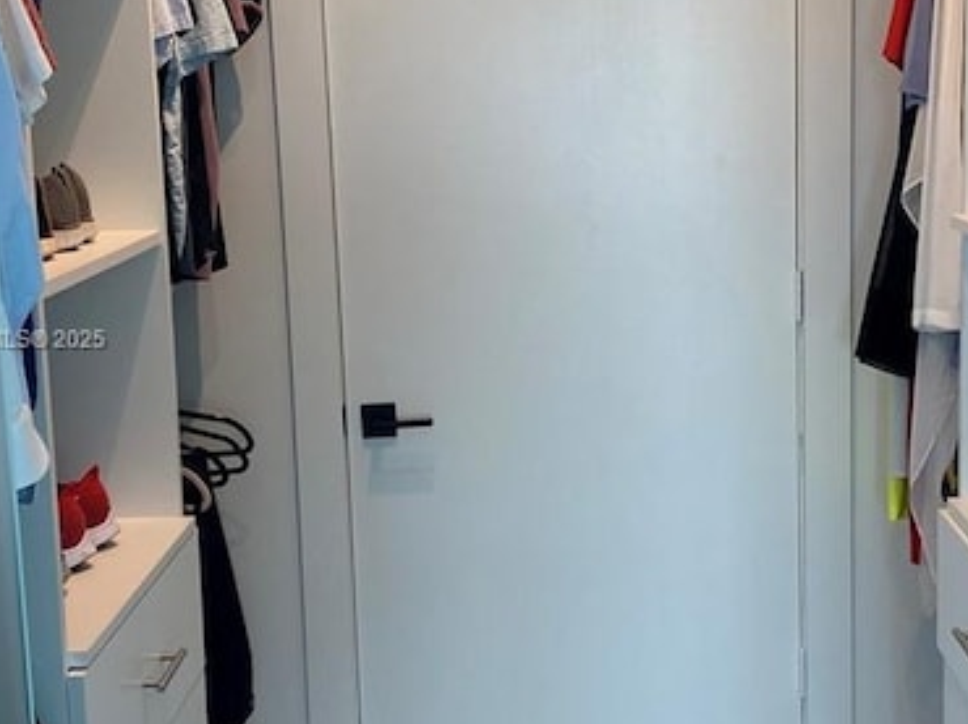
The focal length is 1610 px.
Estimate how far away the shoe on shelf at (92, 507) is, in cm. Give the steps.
Edge pixels: (94, 465), (98, 549)
Physical size ≈ 11.6 cm
Size in pixels = √((98 - 94)² + (549 - 465)²) = 84 px
Depth = focal length · physical size / size in pixels = 1610 · 11.6 / 84 = 222.3 cm
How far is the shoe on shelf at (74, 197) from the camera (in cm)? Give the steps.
Edge pixels: (63, 162), (74, 231)
Physical size ≈ 9.6 cm
Size in pixels = √((74 - 63)² + (231 - 162)²) = 70 px
Depth = focal length · physical size / size in pixels = 1610 · 9.6 / 70 = 220.8 cm
